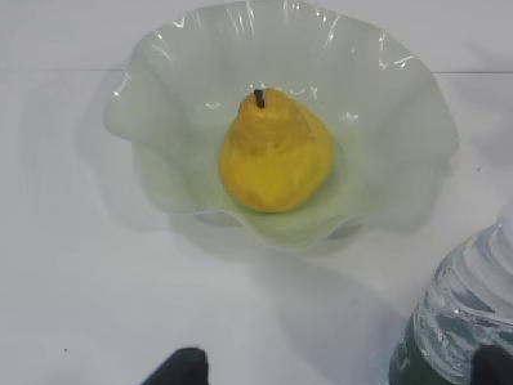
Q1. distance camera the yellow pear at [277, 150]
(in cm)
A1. 36.7

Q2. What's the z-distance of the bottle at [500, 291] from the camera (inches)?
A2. 9.4

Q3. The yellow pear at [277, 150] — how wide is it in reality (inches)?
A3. 2.6

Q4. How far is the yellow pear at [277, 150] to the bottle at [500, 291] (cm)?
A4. 17.3

